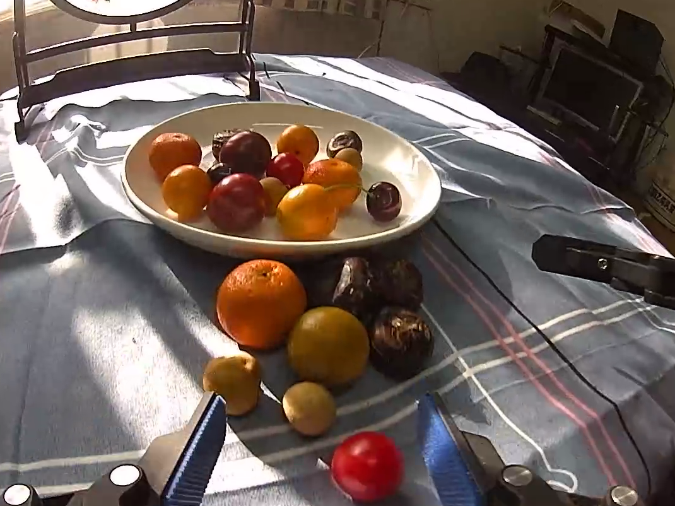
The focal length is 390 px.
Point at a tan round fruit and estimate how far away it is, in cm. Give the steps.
Pixel: (308, 403)
Edge pixels: (289, 388), (329, 427)
Size in pixels = √((329 - 289)² + (427 - 388)²) = 56 px
Actual size ≈ 2.4 cm
Distance = focal length × actual size / size in pixels = 390 × 2.4 / 56 = 16.7 cm
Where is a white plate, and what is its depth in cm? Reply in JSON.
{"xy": [392, 158], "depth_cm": 35.0}
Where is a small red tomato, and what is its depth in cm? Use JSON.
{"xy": [368, 466], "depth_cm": 13.5}
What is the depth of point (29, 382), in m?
0.159
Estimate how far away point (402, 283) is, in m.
0.222
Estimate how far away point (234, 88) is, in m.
0.533
